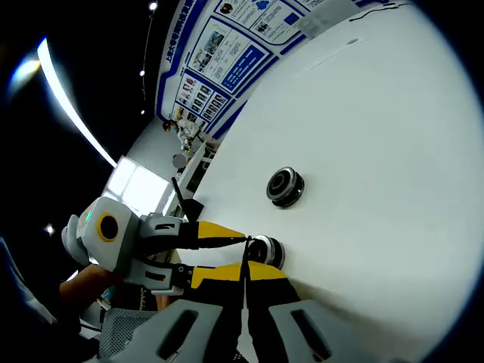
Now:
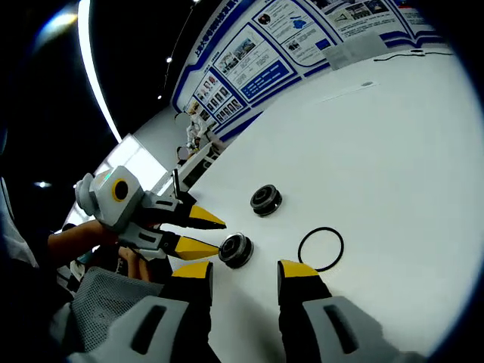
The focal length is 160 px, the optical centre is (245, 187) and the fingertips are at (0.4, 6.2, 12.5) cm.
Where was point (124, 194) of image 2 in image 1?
[114, 231]
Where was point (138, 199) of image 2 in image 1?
[133, 230]
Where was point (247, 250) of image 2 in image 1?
[278, 255]
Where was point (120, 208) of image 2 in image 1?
[115, 248]
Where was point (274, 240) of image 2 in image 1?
[308, 234]
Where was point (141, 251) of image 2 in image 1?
[153, 292]
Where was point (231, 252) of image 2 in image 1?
[261, 260]
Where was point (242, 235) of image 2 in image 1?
[266, 238]
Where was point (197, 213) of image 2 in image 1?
[206, 231]
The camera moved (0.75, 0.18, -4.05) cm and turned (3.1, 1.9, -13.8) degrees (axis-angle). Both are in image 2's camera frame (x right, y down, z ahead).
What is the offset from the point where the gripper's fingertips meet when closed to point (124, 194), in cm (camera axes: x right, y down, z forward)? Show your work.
Match in image 1: (114, 231)
Lens distortion: too large to triangulate
Depth by eye: about 14.4 cm
Right of the camera: about -13.7 cm
Down from the camera: about 0.9 cm
Offset = (right, down, depth) - fingertips = (-13.7, 0.9, 14.4) - (0.4, 6.2, 12.5) = (-14.1, -5.3, 1.9) cm
Between the fingers? no
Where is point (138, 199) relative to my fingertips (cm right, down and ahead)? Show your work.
Match in image 1: (133, 230)
Lens distortion: too large to triangulate
Depth by eye: about 17.3 cm
Right of the camera: about -13.8 cm
Down from the camera: about 1.6 cm
Offset = (right, down, depth) - fingertips = (-13.8, 1.6, 17.3) - (0.4, 6.2, 12.5) = (-14.2, -4.6, 4.8) cm
Between the fingers? no
